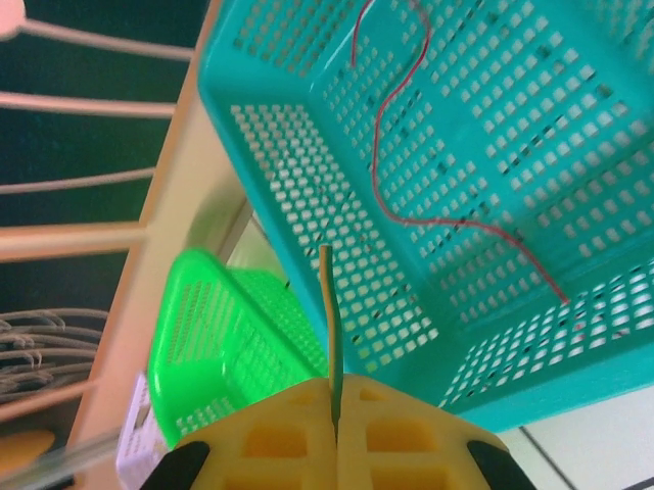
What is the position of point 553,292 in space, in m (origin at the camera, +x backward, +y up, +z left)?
(-0.267, -0.029, -0.151)

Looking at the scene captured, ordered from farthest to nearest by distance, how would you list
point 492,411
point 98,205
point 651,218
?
point 98,205 > point 651,218 > point 492,411

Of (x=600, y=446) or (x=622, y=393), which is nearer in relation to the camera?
(x=622, y=393)

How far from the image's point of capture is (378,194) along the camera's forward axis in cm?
35.3

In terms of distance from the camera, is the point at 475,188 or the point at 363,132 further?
the point at 363,132

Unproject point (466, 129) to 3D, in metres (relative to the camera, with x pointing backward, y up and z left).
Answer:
(-0.301, 0.090, -0.105)

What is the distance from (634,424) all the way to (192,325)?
433 millimetres

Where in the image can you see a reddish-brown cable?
[429, 219]

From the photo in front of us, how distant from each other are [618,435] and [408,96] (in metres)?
0.28

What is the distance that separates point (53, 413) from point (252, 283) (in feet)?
1.66

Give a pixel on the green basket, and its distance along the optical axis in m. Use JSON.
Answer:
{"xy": [225, 337], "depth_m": 0.529}

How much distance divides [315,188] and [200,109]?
147mm

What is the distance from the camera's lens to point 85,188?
38.0 cm

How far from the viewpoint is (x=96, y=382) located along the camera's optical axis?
0.66m

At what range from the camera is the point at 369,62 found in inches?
13.85

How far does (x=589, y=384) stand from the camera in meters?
0.17

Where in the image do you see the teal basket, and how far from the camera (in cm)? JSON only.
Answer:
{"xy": [572, 133], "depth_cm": 25.5}

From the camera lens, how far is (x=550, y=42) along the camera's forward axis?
25.8 cm

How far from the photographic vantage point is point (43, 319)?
1.569 feet

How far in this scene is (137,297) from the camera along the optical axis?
552 millimetres
